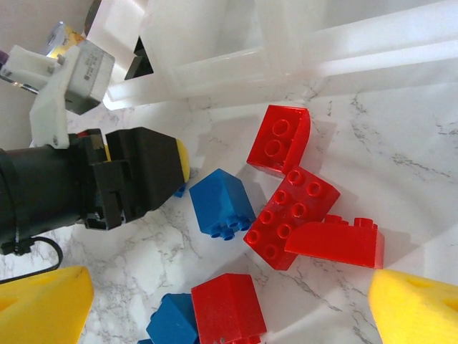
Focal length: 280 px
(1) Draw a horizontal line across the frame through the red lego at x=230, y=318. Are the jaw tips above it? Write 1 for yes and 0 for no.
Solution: 1
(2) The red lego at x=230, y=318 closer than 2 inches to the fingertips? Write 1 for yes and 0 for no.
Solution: 0
